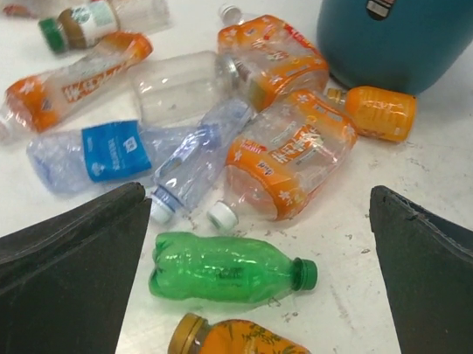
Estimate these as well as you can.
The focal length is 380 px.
Sweeping upward from the bottom border of the picture, would the green bottle located at 221,268 be reached after the small orange juice bottle located at 381,108?
Options: no | yes
no
With left and right reversed by mistake, which of the green bottle located at 221,268 or the small orange juice bottle located at 381,108 would be picked as 'the one on the right'?
Options: the small orange juice bottle | the green bottle
the green bottle
With x increasing rightward in the image, would sorting the list [the small orange juice bottle located at 381,108, the white-capped orange bottle located at 291,148] by ascending x leave it unchanged?
Options: no | yes
no
